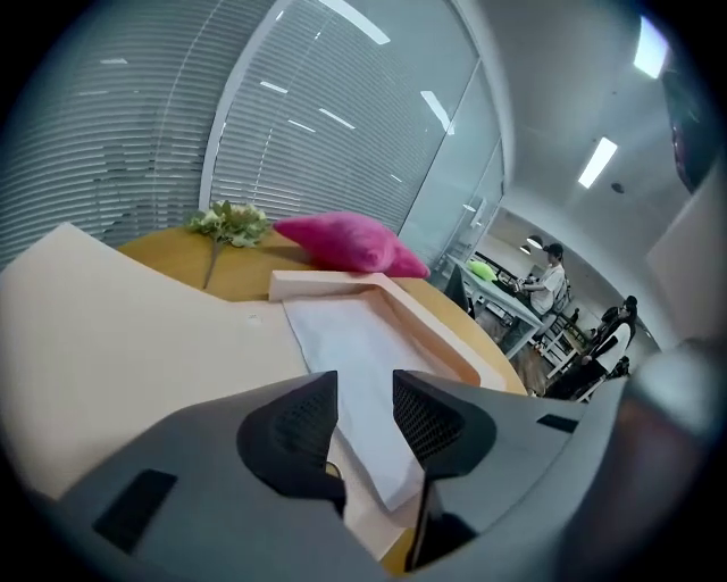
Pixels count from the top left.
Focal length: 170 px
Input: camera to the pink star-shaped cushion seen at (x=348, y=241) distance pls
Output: The camera is separated from the pink star-shaped cushion seen at (x=348, y=241) by 333 millimeters.
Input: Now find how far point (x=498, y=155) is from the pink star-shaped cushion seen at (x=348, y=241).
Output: The real-world distance between the pink star-shaped cushion seen at (x=348, y=241) and point (x=498, y=155) is approximately 2572 millimeters.
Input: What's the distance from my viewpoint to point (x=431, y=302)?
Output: Point (x=431, y=302) is at a depth of 535 millimeters.
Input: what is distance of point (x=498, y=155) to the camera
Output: From the lens, point (x=498, y=155) is about 1458 millimeters away.
